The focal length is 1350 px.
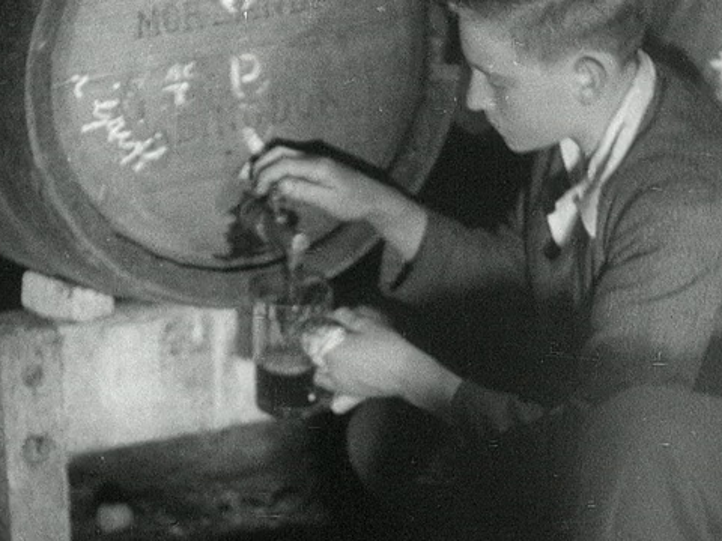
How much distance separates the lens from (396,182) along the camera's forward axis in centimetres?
268

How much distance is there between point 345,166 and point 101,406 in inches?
25.6

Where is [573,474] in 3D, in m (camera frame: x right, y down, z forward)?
(0.34, 0.32, 2.16)

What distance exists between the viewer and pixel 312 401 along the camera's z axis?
102 inches

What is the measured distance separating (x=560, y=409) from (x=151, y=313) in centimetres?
80

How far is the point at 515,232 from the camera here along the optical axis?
2.85 meters

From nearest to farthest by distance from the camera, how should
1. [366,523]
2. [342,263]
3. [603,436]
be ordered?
[603,436], [342,263], [366,523]

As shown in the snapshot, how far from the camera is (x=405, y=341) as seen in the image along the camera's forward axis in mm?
2400

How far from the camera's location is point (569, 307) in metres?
2.68

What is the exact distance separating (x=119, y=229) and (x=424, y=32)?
718 millimetres

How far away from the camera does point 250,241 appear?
252 cm

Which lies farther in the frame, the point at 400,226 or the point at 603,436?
the point at 400,226

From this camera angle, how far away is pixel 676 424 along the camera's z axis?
215 centimetres

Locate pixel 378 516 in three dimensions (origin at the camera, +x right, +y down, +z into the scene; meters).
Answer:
(0.04, 0.60, 3.28)

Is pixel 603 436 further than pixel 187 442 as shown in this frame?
No

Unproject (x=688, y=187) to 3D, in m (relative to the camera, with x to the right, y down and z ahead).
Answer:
(0.54, -0.14, 2.24)

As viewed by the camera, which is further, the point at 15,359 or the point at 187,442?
the point at 187,442

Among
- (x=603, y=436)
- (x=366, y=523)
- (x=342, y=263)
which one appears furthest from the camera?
(x=366, y=523)

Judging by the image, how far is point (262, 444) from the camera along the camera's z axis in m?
3.62

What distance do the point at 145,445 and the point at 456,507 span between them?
4.07ft

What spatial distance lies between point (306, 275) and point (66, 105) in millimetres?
594

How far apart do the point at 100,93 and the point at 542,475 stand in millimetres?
974

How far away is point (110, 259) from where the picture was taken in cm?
229
